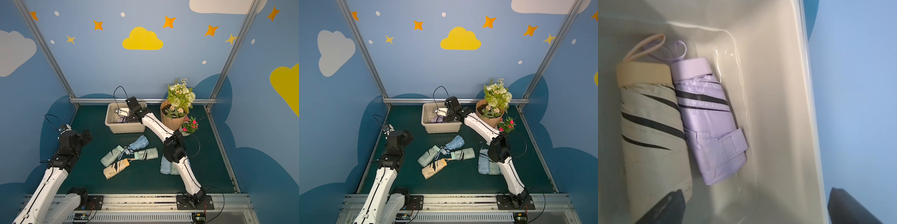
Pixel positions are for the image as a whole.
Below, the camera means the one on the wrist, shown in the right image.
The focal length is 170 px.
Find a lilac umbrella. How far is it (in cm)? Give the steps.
Location: (711, 120)
Edges: (683, 59), (731, 175)
Span in pixels = sqrt((731 - 683)**2 + (175 - 59)**2) = 126 px
Actual span ~ 14.5 cm
Distance = focal length * actual span / span in pixels = 170 * 14.5 / 126 = 19.6 cm
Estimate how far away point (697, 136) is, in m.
0.198
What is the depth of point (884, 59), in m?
0.251
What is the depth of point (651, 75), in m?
0.165
